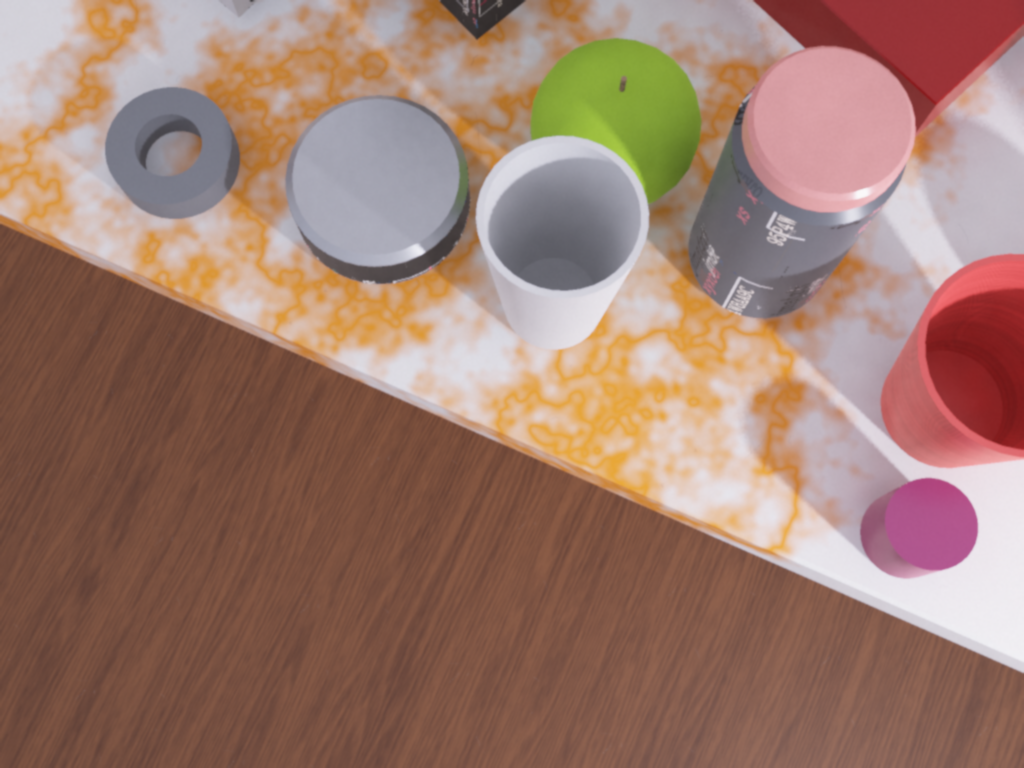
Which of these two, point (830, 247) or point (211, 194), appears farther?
point (211, 194)

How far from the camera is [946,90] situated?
0.582 metres

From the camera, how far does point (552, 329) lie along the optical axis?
54.9cm

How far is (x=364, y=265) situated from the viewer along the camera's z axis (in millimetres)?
575

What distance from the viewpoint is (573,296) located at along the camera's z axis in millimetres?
486

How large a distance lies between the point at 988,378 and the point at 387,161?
0.977 feet

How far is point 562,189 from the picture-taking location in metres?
0.538

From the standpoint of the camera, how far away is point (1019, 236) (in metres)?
0.611

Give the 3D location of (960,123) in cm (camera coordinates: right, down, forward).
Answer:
(22.2, -12.9, 62.5)

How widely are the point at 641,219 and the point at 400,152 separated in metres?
0.143

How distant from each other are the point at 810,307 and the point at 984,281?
96mm

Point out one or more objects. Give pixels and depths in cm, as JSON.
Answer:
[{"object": "can", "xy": [379, 189], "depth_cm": 57.9}, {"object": "cup", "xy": [560, 235], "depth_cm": 58.0}]

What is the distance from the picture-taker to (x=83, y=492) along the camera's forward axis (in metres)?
1.242

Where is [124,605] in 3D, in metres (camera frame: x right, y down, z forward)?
(-0.374, 0.214, 1.216)

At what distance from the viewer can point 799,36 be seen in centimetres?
63.0

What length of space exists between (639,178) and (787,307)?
0.305 ft

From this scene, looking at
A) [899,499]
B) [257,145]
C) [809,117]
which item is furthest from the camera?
[257,145]
